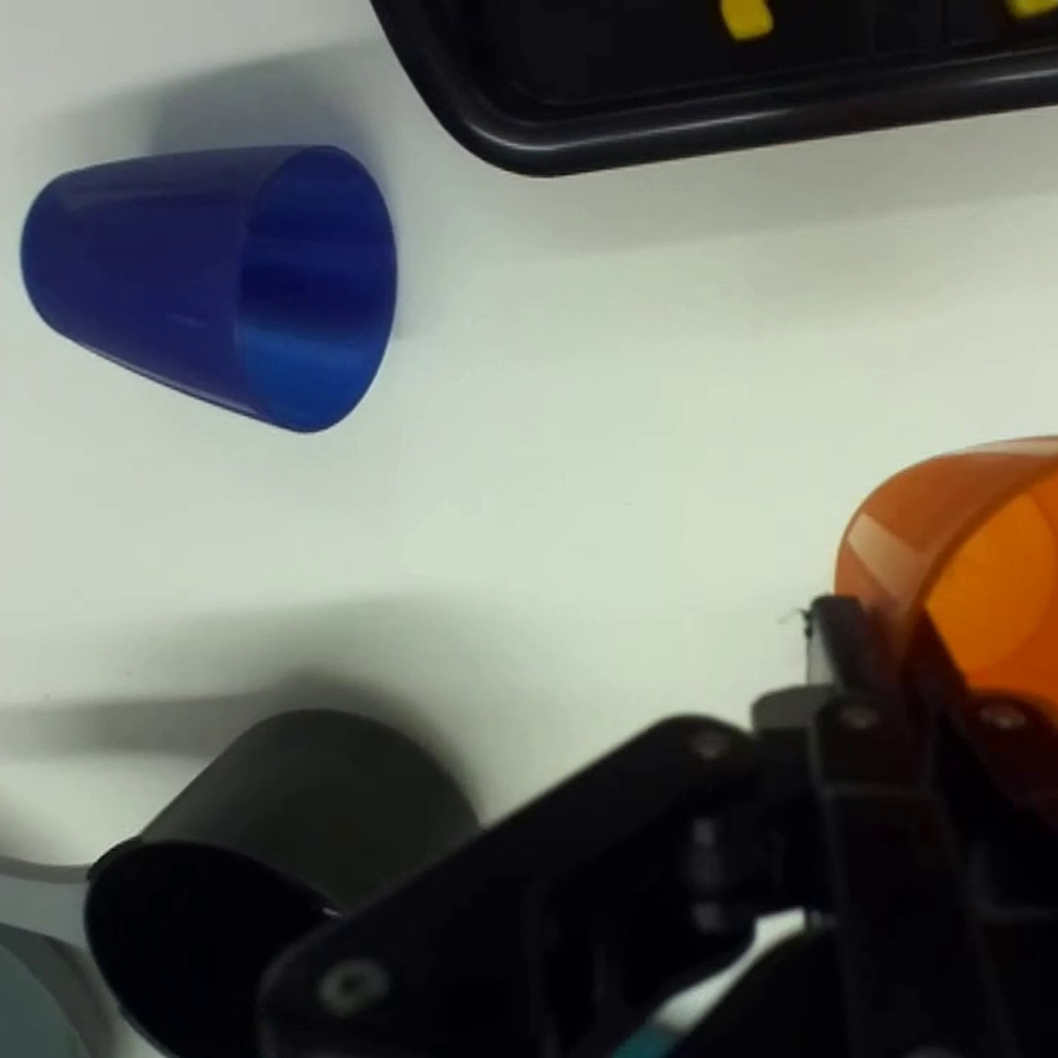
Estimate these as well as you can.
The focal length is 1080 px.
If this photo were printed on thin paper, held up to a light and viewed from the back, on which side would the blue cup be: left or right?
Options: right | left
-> right
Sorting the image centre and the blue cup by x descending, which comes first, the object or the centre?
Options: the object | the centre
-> the centre
